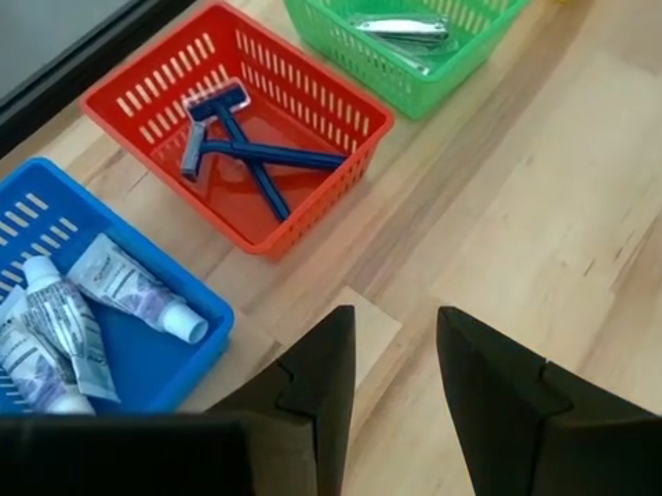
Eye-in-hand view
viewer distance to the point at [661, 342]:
9.6 inches
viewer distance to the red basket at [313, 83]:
10.8 inches
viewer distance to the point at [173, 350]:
10.2 inches
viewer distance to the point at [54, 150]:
12.8 inches
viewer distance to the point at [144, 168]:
12.4 inches
